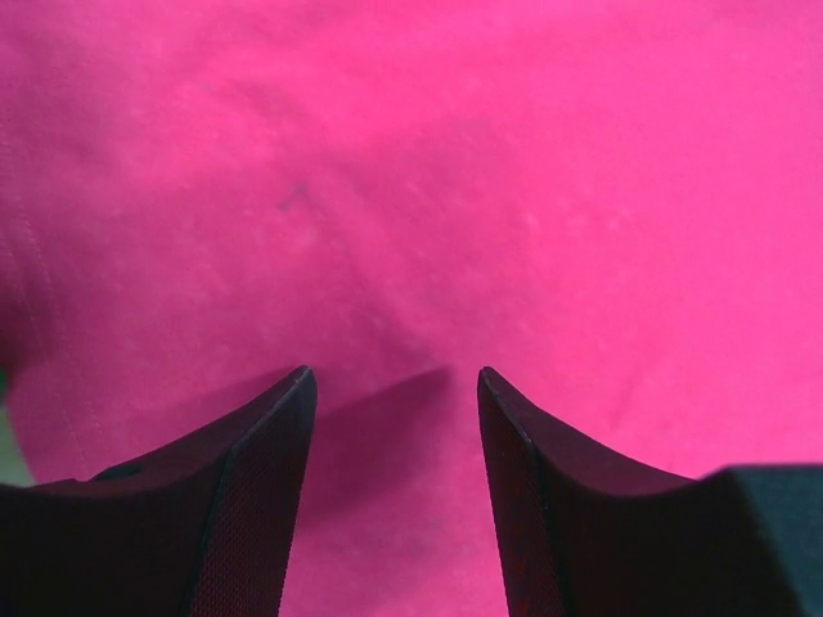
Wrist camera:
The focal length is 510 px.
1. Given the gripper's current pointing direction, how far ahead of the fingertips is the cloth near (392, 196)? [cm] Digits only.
4.6
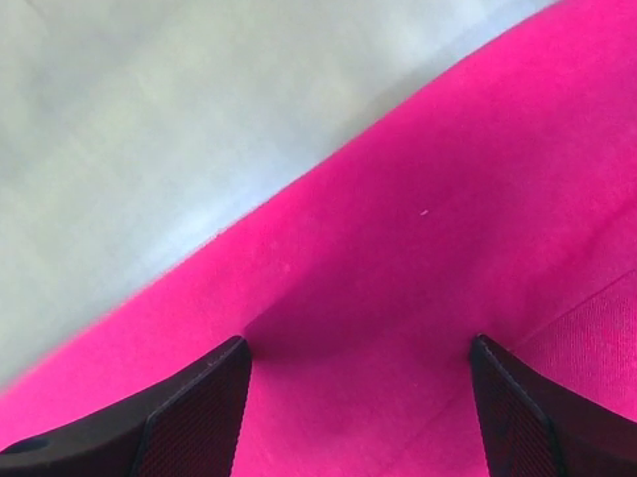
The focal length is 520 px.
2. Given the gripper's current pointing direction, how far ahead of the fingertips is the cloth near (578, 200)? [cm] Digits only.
2.0
